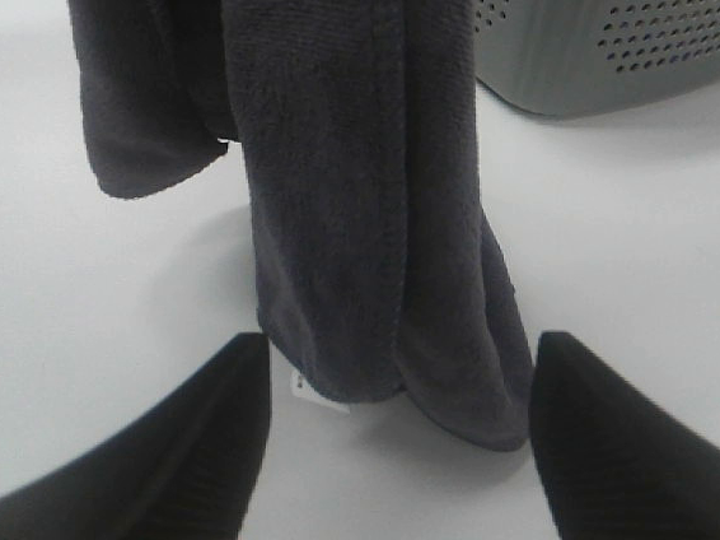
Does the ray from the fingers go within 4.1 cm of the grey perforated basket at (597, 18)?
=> no
